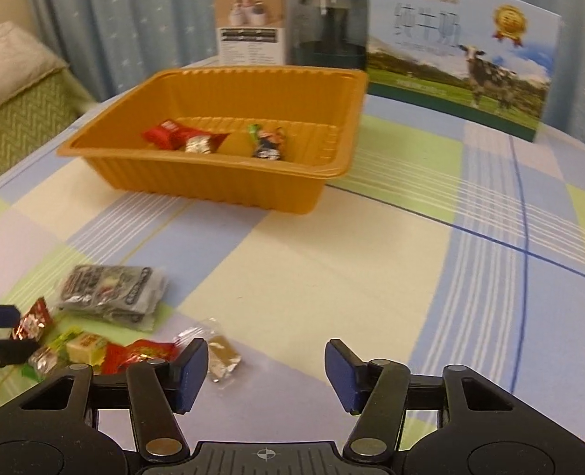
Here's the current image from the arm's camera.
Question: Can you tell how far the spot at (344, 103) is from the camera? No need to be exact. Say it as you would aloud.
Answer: Thirty-seven centimetres.

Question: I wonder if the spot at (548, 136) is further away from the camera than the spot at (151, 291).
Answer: Yep.

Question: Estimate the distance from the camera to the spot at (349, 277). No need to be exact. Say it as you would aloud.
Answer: Twenty-four centimetres.

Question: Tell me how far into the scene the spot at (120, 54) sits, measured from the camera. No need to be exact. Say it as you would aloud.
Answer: Ninety-nine centimetres.

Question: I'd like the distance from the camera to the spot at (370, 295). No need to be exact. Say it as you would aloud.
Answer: Twenty-three centimetres.

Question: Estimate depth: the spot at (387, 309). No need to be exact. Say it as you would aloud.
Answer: Twenty-two centimetres.

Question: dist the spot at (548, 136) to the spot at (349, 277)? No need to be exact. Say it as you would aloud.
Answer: Forty-eight centimetres.

